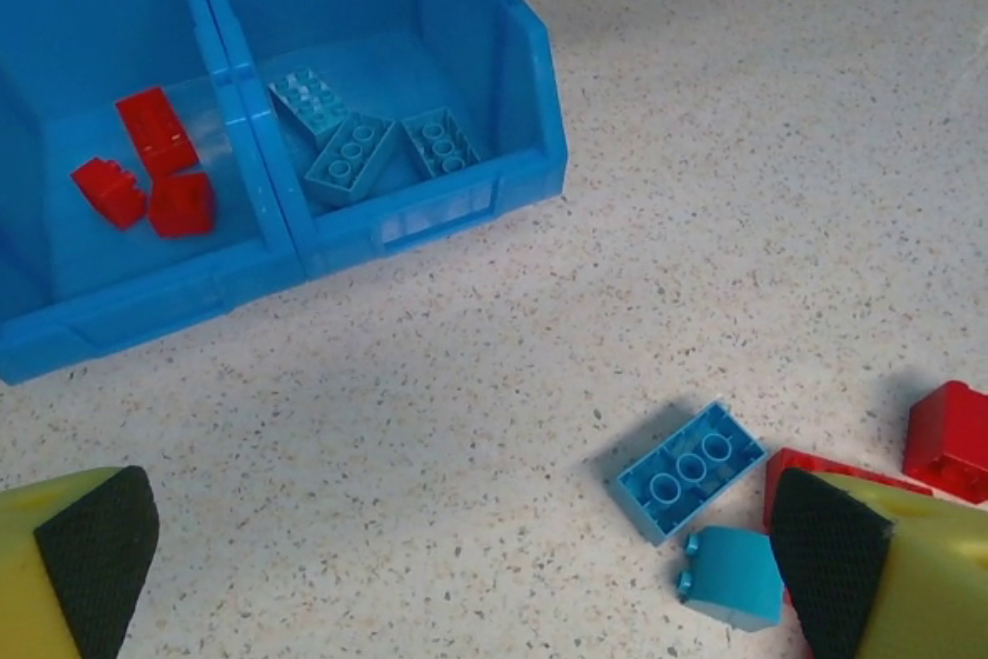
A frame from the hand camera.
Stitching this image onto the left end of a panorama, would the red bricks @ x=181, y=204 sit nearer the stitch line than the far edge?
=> No
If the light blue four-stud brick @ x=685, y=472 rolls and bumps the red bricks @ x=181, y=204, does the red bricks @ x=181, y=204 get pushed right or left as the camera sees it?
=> Left
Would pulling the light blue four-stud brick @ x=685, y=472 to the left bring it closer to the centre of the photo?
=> Yes
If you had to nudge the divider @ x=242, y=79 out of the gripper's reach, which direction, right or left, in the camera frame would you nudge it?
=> Left
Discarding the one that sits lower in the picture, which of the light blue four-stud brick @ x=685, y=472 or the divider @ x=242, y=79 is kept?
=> The divider
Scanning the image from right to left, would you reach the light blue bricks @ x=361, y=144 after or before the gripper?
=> After
